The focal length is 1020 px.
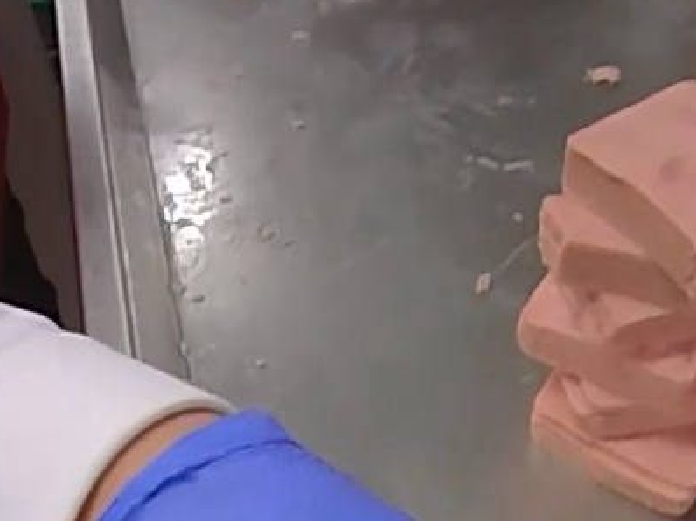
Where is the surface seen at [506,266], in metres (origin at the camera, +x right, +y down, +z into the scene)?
(0.098, 0.004, 0.632)

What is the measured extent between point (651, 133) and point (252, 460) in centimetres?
30.9

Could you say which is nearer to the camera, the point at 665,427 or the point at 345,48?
the point at 665,427

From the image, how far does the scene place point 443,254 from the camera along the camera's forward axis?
645mm

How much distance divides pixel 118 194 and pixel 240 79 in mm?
165

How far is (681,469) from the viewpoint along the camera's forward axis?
1.593 ft

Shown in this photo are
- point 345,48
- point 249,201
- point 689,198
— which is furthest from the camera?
point 345,48

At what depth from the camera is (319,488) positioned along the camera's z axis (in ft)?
0.64

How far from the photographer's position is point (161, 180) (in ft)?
2.40

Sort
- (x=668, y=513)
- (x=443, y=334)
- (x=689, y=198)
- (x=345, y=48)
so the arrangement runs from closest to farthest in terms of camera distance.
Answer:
(x=689, y=198), (x=668, y=513), (x=443, y=334), (x=345, y=48)

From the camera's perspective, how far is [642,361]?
0.47 metres

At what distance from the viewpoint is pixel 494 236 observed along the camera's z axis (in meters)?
0.66

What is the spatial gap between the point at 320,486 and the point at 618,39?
0.65m

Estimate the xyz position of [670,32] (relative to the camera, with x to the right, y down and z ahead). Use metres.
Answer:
(0.263, -0.186, 0.823)

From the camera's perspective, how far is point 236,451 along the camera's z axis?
20.0cm

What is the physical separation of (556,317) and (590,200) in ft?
0.24

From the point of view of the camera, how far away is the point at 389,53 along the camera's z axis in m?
0.83

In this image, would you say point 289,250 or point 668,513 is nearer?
point 668,513

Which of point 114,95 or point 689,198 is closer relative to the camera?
point 689,198

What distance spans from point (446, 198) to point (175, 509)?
509 millimetres

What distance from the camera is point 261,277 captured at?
660 millimetres

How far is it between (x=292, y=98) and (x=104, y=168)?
5.77 inches

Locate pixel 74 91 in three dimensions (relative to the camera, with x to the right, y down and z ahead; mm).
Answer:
(-204, -126, 783)
